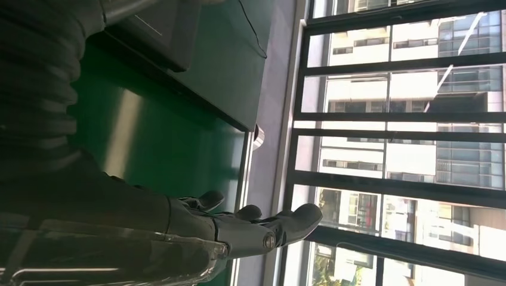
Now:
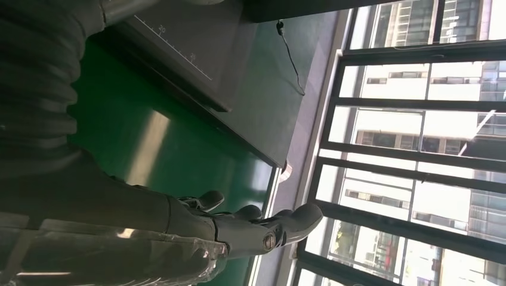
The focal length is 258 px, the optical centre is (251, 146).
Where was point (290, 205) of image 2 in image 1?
[271, 180]
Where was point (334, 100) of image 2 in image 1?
[303, 71]
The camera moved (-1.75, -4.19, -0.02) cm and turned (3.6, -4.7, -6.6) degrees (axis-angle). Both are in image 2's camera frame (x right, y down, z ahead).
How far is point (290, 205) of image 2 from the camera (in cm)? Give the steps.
Same point in image 1: (271, 180)
Lens distortion: small
Without the rotation = (271, 180) rotated by (-3.6, 4.7, 6.6) degrees = (288, 200)
Shift in y = 200 - 205 = -5 px, too small to triangulate
Depth by eye: about 197.9 cm
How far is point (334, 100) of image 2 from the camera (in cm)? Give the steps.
Same point in image 1: (303, 71)
Lens distortion: small
Without the rotation = (303, 71) rotated by (-3.6, 4.7, 6.6) degrees = (332, 95)
Shift in y = 95 - 100 = -5 px, too small to triangulate
Depth by eye: about 225.3 cm
